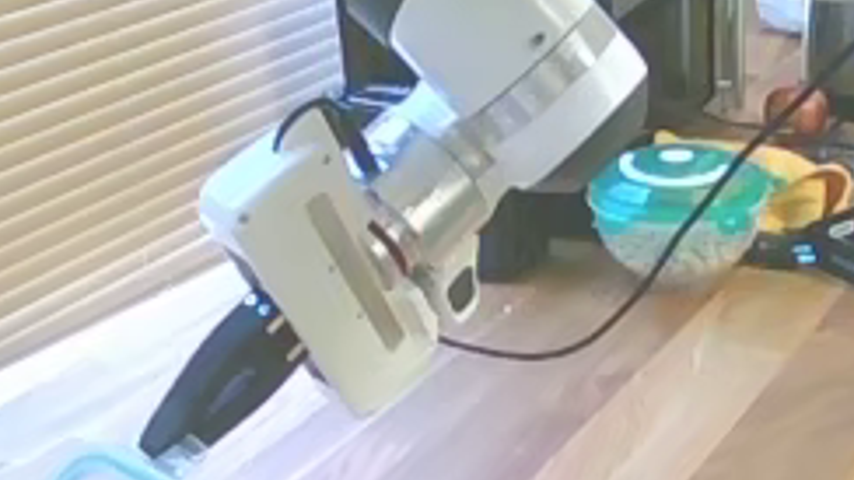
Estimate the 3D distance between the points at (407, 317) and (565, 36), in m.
0.206
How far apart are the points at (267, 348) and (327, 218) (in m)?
0.079
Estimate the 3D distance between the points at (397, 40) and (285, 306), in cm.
15.7
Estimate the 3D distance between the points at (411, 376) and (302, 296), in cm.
11.7
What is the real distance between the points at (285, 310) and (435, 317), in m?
0.106
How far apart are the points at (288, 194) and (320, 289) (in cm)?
6.7
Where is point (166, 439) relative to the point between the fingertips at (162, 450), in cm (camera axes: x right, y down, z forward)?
0.4, -0.6, -1.0
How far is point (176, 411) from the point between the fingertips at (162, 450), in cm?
2.3
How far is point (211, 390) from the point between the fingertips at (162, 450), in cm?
4.3
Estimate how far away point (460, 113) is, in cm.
72.5
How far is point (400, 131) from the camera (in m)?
0.773
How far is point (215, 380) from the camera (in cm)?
74.2
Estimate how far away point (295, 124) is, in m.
0.714
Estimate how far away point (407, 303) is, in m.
0.814
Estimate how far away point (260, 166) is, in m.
0.705
